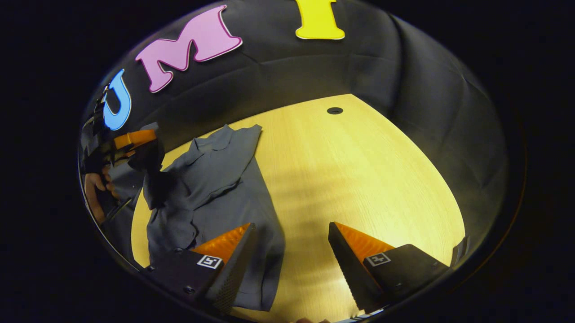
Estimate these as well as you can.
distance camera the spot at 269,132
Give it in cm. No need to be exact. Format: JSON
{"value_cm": 44}
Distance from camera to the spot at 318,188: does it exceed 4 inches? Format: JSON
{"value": true}
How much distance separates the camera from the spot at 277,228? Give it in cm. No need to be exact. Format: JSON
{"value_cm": 21}
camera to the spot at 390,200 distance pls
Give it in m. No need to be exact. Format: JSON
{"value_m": 0.20}
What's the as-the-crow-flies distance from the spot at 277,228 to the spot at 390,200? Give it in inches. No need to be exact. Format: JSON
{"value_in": 8}
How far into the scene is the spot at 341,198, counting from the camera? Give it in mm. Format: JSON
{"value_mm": 236}
